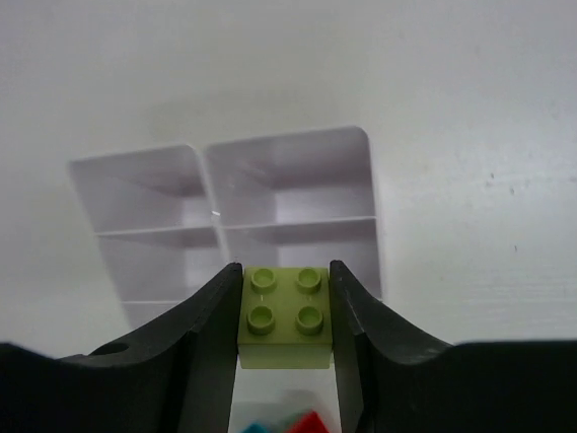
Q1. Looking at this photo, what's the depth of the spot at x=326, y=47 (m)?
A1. 0.347 m

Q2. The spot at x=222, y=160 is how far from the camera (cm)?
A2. 24.5 cm

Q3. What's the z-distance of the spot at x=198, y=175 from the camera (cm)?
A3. 32.5 cm

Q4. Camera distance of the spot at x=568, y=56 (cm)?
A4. 29.5 cm

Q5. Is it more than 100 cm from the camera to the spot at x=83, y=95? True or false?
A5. false

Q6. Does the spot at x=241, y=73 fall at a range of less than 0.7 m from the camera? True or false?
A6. true

